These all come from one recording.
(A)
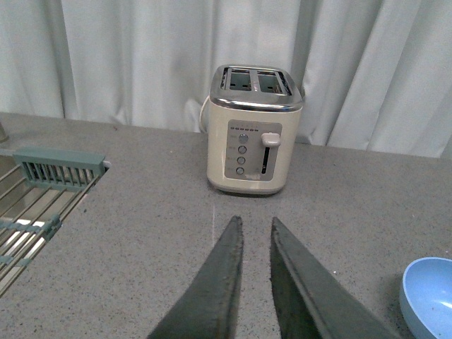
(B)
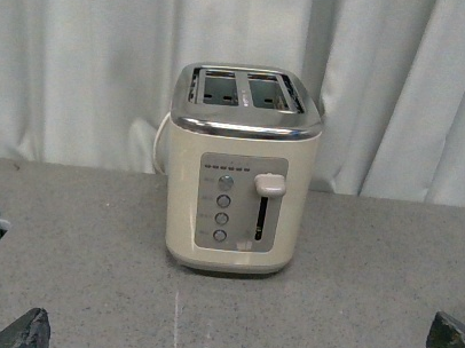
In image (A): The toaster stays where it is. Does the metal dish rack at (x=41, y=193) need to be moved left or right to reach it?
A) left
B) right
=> B)
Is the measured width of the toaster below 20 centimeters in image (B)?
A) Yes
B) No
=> A)
